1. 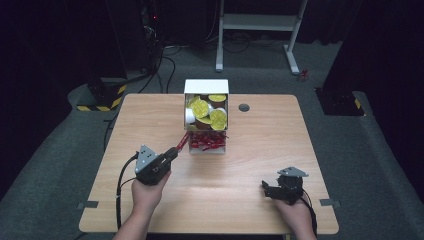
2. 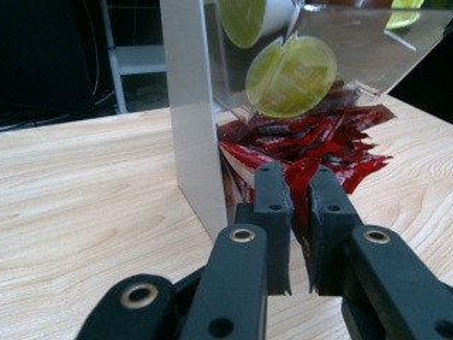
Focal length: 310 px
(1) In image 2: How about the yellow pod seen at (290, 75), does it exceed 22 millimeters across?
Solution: Yes
